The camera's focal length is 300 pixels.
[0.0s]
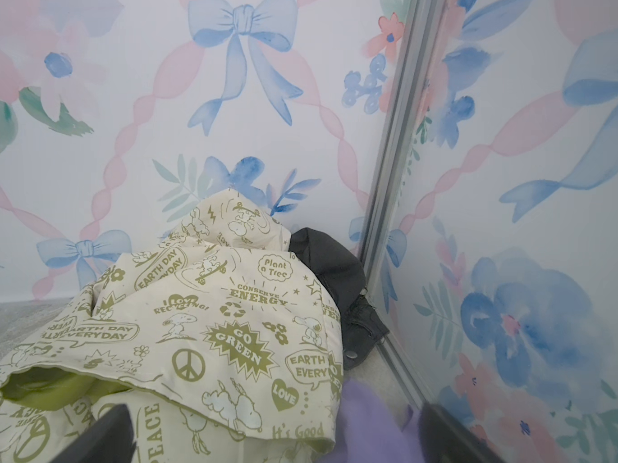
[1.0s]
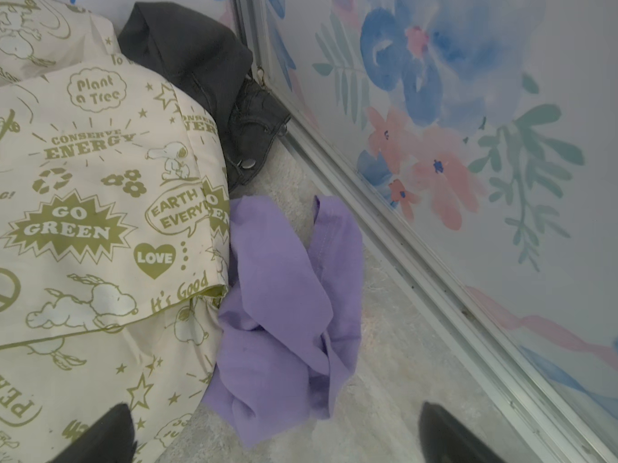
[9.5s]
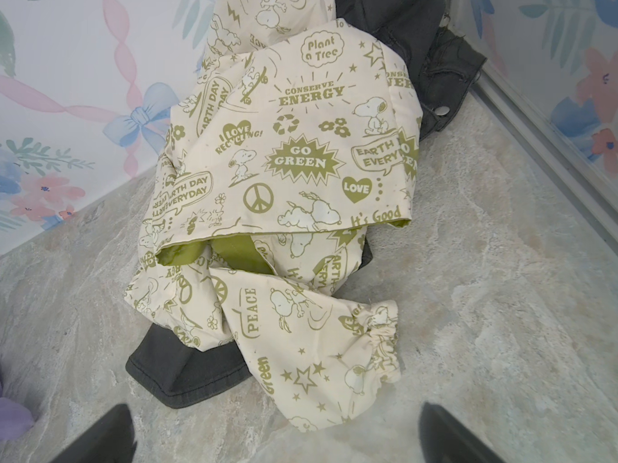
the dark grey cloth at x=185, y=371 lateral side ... left
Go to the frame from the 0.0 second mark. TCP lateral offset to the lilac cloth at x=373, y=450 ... right by 8 cm
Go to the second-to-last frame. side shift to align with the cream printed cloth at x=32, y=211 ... left by 18 cm
